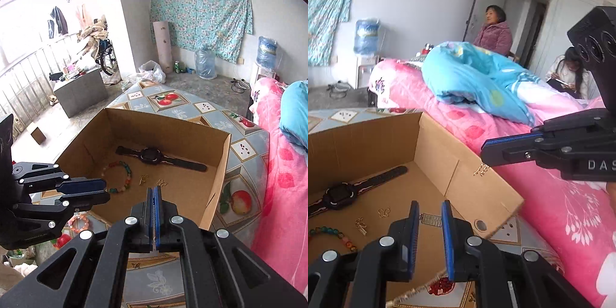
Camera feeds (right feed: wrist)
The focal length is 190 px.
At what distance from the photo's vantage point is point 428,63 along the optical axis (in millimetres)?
522

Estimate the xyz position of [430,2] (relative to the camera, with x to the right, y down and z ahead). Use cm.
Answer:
(-28.0, -179.3, 162.9)

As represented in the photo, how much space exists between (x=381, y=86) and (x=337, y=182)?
0.588 meters

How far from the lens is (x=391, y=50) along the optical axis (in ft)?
5.801

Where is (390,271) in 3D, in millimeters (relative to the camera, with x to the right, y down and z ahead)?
(-26, 46, 58)

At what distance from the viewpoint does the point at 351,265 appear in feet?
0.182

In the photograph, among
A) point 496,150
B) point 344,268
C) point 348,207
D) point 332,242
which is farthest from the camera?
point 348,207

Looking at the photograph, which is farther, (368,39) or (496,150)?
(368,39)

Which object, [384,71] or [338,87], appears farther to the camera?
[338,87]

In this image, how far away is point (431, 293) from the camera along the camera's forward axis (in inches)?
7.31

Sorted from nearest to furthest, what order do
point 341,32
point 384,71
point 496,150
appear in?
point 496,150 < point 384,71 < point 341,32

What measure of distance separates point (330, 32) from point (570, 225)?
2.188 m

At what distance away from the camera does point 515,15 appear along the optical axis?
258.2 cm

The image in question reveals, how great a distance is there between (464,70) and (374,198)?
408 millimetres

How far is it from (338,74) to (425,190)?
1.987 metres

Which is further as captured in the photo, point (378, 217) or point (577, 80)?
point (577, 80)

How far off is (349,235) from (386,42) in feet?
6.887

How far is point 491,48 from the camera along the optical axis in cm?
160.1

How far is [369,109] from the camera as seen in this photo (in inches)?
18.49

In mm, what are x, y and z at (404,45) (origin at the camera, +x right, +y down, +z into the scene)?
(-620, -1283, 1815)

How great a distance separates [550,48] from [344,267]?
287.3 centimetres

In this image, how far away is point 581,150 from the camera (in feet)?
0.316

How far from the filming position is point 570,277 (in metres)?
0.258
